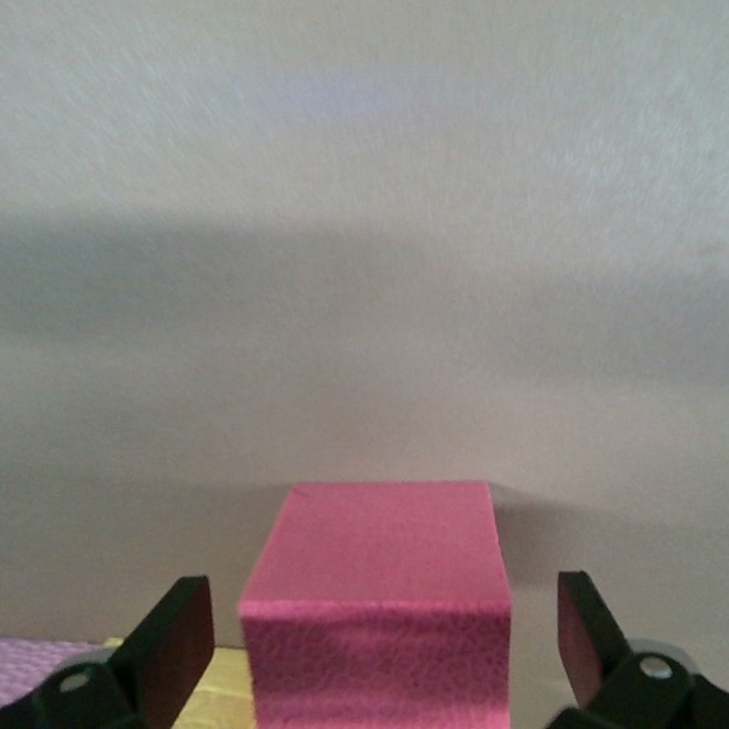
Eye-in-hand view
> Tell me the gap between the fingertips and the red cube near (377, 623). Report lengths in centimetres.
4.5 centimeters
